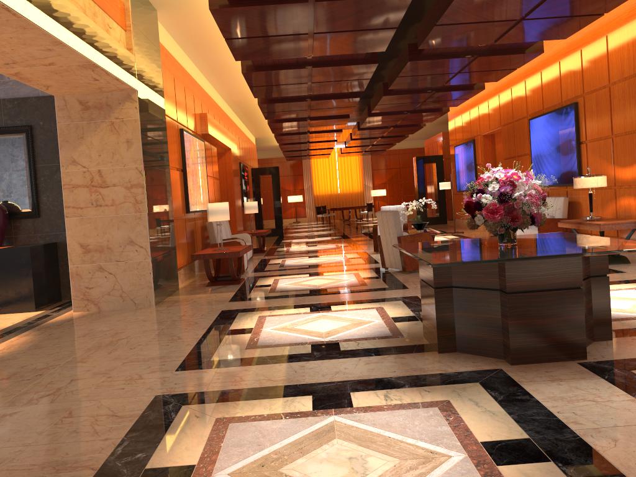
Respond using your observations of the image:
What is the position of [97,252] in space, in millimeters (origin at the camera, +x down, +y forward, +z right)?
(455, 6958, -2784)

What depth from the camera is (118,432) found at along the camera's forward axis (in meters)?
3.05

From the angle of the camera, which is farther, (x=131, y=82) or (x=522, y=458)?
(x=131, y=82)

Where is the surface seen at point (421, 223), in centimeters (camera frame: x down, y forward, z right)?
(12, 1002, 188)

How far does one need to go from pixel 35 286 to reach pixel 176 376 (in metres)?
4.25

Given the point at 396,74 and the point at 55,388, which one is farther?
the point at 396,74

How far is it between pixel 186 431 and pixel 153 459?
327mm

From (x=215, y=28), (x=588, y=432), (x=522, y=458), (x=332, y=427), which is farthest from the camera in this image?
(x=215, y=28)

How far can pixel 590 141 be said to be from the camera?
9.29 m

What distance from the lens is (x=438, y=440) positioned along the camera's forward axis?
2679mm

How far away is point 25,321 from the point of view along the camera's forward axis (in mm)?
6604

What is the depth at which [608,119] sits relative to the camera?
8.68 m

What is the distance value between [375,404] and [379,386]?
30 cm

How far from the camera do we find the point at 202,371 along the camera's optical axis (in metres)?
4.08

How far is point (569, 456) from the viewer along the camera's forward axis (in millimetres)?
2430

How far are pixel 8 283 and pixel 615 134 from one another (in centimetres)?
904

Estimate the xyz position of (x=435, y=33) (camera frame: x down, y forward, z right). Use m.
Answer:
(-2.41, 7.24, 1.55)

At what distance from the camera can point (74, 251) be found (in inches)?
274

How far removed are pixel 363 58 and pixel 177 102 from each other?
127 inches

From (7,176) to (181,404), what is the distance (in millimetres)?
6031

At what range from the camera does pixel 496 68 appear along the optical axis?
962cm

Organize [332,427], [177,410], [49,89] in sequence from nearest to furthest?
[332,427], [177,410], [49,89]

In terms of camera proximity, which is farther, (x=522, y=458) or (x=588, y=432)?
(x=588, y=432)
